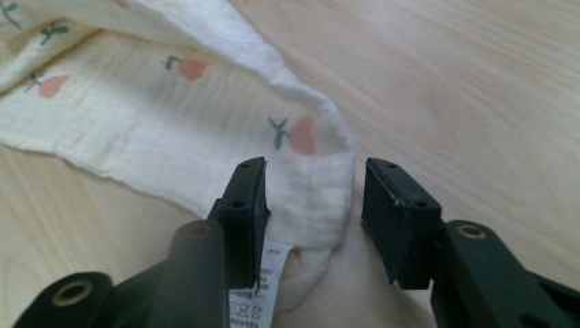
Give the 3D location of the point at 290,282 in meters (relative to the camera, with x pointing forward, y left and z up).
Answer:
(0.103, 0.000, -0.041)

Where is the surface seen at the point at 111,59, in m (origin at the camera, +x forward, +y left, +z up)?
(0.169, 0.102, 0.060)

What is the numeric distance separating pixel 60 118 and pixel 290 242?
0.138 m

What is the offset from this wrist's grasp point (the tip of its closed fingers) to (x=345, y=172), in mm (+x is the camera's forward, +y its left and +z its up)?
(4, -13, 3)

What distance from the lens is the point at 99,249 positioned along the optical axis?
11.8 centimetres

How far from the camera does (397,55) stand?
0.475 feet

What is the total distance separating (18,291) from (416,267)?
0.470ft

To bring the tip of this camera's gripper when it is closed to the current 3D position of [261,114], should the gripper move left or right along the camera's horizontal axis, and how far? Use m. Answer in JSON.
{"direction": "left", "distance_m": 0.021}

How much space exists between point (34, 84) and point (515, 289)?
227 millimetres

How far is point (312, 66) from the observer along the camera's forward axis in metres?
0.148

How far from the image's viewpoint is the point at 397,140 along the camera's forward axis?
0.123 m

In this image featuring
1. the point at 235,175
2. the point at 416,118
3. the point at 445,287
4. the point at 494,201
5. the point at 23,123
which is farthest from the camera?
the point at 23,123

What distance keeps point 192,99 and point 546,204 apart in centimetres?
15.3

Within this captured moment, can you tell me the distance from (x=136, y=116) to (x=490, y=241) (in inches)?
5.94

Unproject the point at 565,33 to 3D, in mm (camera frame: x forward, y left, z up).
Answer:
(138, -129, 61)

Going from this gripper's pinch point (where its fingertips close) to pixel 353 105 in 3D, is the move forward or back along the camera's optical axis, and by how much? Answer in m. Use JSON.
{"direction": "forward", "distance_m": 0.022}

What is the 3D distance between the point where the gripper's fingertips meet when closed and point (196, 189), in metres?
0.049

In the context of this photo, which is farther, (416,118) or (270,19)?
(270,19)

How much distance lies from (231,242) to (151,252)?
0.062 meters

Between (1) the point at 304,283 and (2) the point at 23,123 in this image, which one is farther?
(2) the point at 23,123

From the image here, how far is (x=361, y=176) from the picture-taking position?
0.118m

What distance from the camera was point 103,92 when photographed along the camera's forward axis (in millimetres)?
158

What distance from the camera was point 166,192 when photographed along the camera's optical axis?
126mm

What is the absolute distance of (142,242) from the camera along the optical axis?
11.7 cm

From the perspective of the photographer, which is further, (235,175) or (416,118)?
(416,118)

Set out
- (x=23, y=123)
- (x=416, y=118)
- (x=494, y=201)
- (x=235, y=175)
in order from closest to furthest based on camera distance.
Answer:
(x=235, y=175)
(x=494, y=201)
(x=416, y=118)
(x=23, y=123)

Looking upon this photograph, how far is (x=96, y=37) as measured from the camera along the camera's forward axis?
0.179 metres
